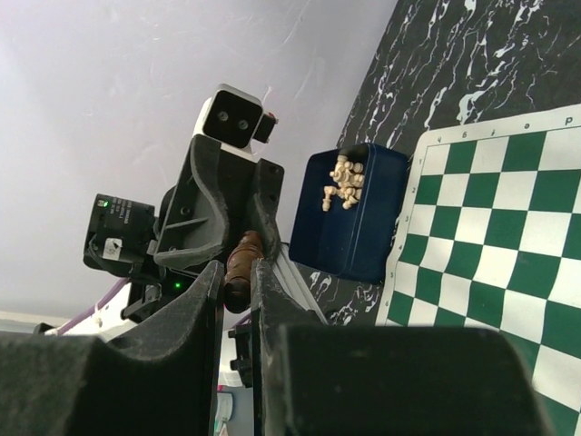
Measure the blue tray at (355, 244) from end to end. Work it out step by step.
True size ~ 20.5 cm
Opposite edges: (333, 273), (364, 143)
Apparent size = sqrt((364 - 333)**2 + (273 - 143)**2) = 134 px
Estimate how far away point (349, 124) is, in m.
0.68
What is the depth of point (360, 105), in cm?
66.3
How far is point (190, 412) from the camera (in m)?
0.07
